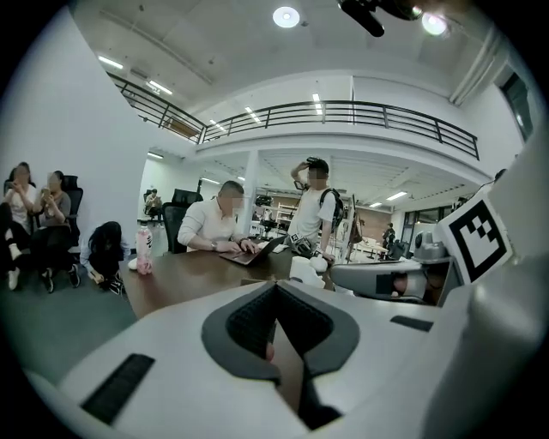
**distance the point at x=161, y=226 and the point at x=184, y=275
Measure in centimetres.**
477

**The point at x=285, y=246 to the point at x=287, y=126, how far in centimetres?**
238

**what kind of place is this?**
it's a big indoor workspace with a high ceiling and a railed upper level.

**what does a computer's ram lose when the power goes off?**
the data stored in it

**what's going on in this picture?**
a fisheye view past a gripper shows a man typing on a laptop at a brown table, another man standing beside him with a hand on his head, and a few people sitting off to the left.

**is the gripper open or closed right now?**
it looks partly open, with a gap between its dark jaws.

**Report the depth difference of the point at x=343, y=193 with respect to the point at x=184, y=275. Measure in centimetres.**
166

